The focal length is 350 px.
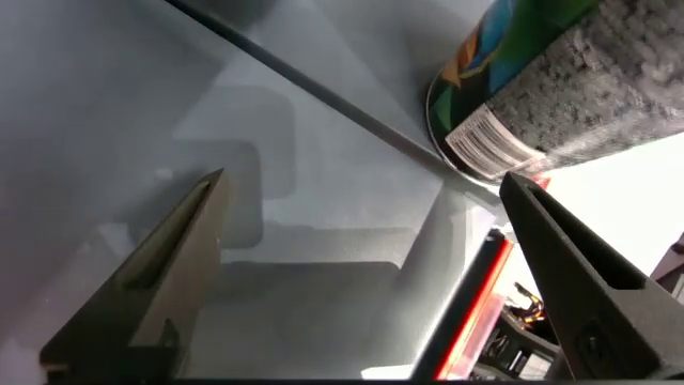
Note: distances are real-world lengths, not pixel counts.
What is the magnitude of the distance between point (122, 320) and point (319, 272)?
0.271ft

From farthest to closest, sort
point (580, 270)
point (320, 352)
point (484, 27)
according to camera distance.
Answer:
point (320, 352), point (484, 27), point (580, 270)

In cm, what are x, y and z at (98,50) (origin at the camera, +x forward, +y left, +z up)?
(15.3, 10.5, 6.5)

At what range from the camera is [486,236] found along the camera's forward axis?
154 mm

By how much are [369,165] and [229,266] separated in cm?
7.2

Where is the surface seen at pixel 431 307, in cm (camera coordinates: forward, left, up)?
(14.6, -3.7, -4.4)

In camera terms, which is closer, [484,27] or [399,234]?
[484,27]

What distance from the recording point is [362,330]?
0.142 m

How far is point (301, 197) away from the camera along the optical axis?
15.0 centimetres

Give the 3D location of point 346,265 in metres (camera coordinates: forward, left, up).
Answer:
(0.146, -0.003, -0.026)

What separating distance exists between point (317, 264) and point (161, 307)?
74 mm

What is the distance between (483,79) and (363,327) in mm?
101

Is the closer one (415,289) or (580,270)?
(580,270)

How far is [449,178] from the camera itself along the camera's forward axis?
0.156 meters

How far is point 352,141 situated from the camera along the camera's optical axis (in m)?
0.156

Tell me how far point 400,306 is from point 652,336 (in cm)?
8.6

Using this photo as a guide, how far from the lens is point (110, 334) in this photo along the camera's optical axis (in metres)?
0.067

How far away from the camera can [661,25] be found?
0.208ft

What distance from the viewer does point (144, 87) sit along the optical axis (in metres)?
0.152

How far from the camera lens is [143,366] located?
64 mm

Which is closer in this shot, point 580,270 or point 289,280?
point 580,270

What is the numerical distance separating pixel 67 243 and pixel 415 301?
0.456 feet

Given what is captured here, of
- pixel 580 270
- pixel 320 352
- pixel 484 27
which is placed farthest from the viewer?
pixel 320 352
